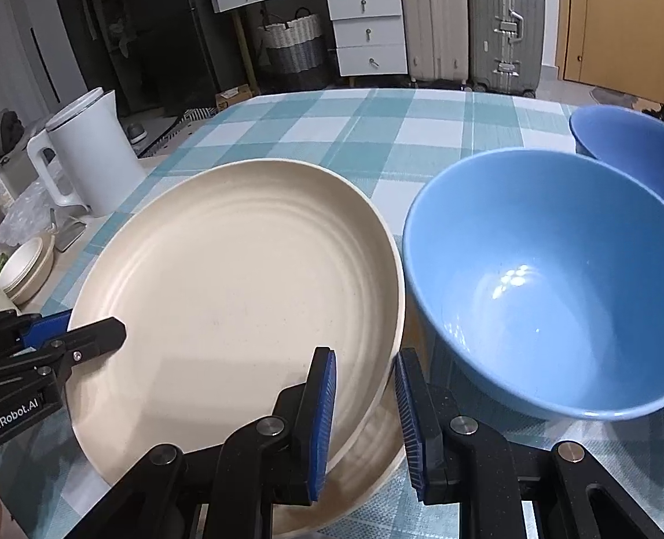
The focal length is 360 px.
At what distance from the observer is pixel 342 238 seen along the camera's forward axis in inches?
6.96

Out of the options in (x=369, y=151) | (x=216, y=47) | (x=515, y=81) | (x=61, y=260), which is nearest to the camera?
(x=369, y=151)

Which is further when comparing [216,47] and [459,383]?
[216,47]

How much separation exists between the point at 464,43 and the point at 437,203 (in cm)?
158.2

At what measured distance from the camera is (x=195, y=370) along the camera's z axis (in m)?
0.165

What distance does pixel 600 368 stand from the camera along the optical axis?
0.156 m

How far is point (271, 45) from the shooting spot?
156.1 cm

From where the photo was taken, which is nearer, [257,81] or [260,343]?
[260,343]

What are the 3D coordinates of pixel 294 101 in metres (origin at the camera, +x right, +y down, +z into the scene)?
(-0.062, -0.262, 0.510)

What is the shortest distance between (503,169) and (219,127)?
45.3cm

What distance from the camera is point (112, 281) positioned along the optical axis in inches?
7.70

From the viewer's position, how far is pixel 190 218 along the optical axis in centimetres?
21.4

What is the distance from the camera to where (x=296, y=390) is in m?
0.098

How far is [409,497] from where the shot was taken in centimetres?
15.0

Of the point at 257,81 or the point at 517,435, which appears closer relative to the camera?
the point at 517,435

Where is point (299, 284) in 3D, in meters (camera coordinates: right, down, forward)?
(-0.016, 0.008, 0.176)

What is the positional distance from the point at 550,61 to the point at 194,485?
237.3cm

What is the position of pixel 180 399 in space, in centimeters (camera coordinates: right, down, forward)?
(-7.7, 6.5, 15.8)

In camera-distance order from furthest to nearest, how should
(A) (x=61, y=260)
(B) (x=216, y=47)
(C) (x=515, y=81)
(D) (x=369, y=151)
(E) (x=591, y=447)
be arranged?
(B) (x=216, y=47)
(C) (x=515, y=81)
(A) (x=61, y=260)
(D) (x=369, y=151)
(E) (x=591, y=447)

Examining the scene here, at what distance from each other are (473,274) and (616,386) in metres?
0.111

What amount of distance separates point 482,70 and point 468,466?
68.60 inches

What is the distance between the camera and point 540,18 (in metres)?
1.050

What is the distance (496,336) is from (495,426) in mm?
55
